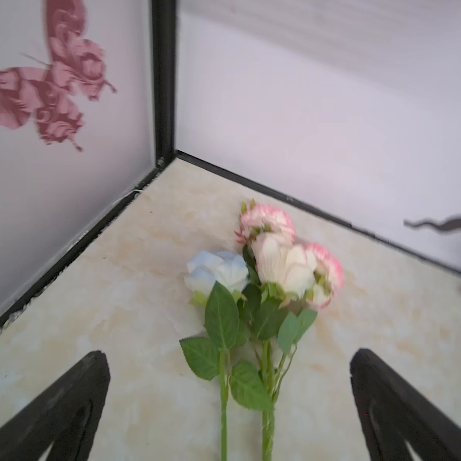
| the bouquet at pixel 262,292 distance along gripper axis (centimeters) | 16 |
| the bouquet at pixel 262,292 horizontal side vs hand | right |
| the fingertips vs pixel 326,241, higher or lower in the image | lower |
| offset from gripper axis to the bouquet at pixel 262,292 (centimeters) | 4 to the right / 11 down |
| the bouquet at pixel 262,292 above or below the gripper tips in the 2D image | above |
